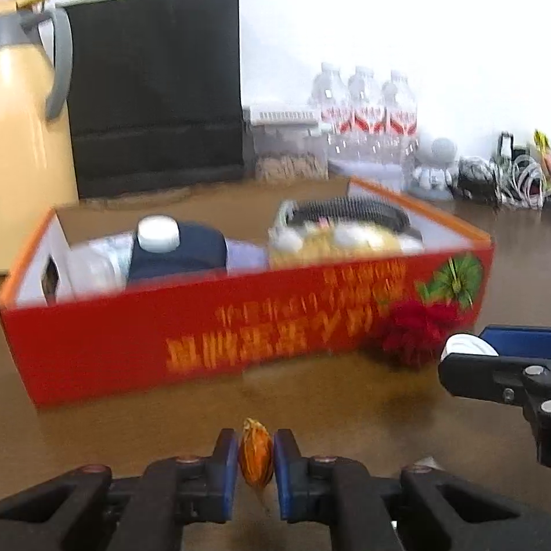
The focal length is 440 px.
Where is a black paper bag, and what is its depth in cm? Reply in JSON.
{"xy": [154, 93], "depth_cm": 50.0}
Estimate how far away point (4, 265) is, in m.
0.418
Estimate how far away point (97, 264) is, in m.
0.320
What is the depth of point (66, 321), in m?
0.210
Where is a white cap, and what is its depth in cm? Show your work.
Location: (158, 231)
Edges: (137, 234), (179, 234)
Span in the image = 179 - 137 = 42 px
Real span ≈ 3.0 cm
Depth = focal length · real span / span in the image = 440 · 3.0 / 42 = 31.4 cm
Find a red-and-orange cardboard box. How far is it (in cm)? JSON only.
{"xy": [177, 328], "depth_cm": 23.3}
